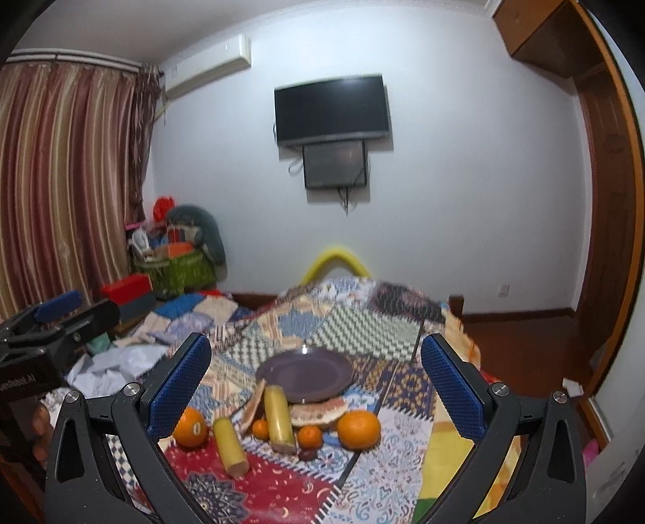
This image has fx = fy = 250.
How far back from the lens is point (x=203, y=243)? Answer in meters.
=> 1.770 meters
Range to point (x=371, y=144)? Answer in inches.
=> 55.7 inches
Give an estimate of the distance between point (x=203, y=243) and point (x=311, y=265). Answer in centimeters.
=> 84.1 centimeters
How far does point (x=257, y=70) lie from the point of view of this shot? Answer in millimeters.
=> 1410 millimeters
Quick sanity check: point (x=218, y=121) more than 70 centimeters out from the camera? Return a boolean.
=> true
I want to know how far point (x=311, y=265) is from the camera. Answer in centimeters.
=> 175.3 centimeters
